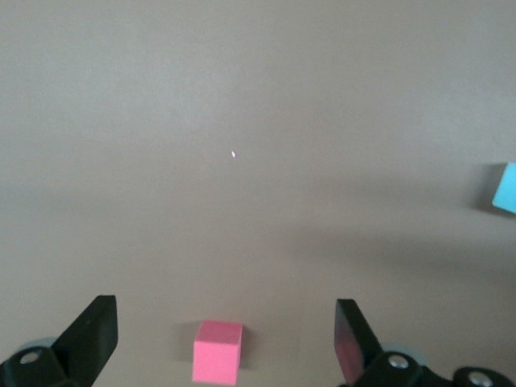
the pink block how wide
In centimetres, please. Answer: It measures about 6.3 centimetres.
